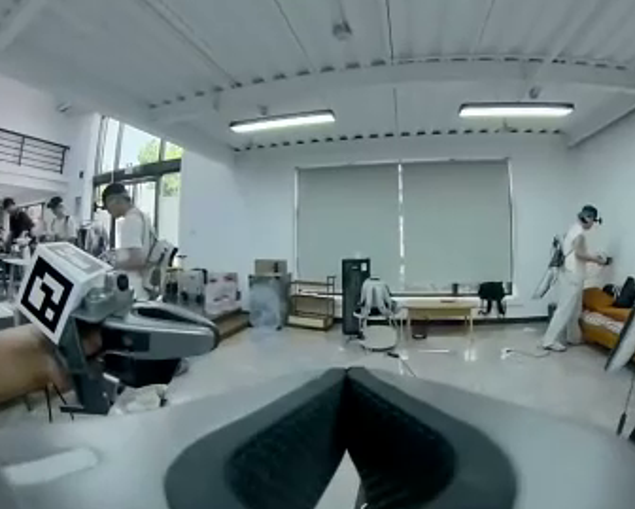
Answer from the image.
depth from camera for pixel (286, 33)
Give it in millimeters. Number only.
1997
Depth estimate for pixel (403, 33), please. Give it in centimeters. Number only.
189.1
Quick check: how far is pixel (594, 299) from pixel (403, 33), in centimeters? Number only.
398.4
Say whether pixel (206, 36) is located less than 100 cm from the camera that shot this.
no
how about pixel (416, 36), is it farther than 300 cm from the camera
no
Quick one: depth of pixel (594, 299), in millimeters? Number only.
2807
